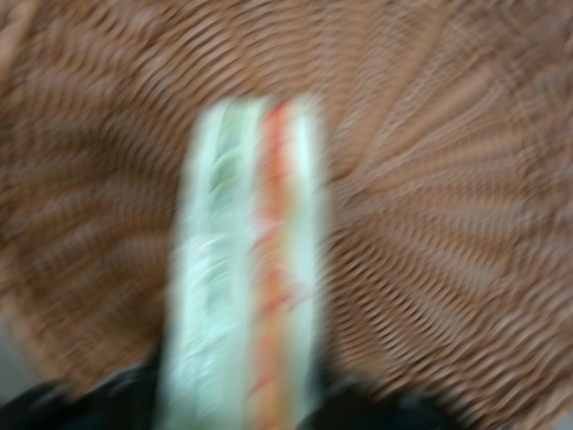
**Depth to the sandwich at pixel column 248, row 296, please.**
13.0 cm

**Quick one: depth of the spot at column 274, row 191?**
14.4 cm

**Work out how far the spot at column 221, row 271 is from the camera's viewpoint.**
13.2 cm

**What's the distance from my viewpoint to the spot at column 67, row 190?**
18.4 cm

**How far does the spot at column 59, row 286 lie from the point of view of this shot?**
18.2 cm

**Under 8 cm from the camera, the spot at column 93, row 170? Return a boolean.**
false

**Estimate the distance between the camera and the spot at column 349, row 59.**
18.5 cm

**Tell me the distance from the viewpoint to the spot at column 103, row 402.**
10.3 cm

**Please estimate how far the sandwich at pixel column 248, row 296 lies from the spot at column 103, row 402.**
5.1 cm

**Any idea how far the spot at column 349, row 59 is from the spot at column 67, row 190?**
14.6 cm

